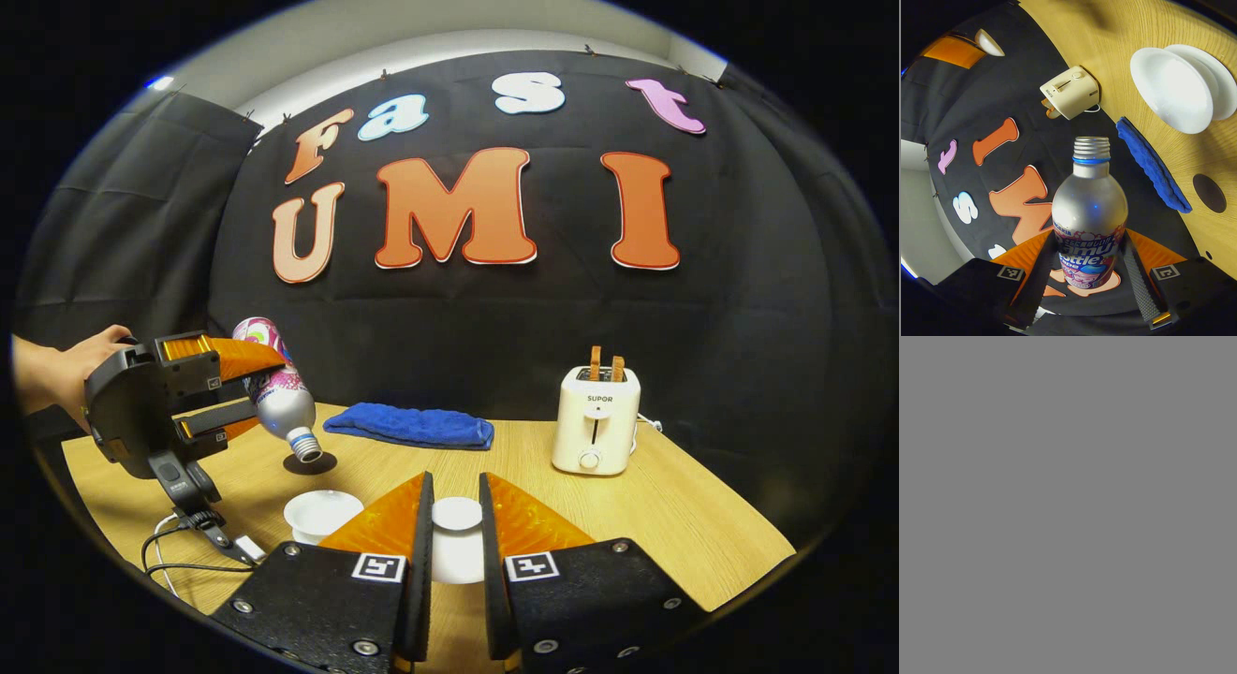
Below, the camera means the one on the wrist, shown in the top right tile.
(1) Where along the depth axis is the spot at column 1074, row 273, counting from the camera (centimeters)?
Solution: Around 10.7 centimeters
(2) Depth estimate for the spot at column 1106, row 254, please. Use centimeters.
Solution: Around 9.5 centimeters
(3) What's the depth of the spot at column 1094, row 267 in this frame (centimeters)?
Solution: Around 9.8 centimeters
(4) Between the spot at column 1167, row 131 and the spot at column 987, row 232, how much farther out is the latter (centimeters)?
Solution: Around 43.0 centimeters
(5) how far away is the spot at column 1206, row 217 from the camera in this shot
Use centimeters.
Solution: Around 21.5 centimeters
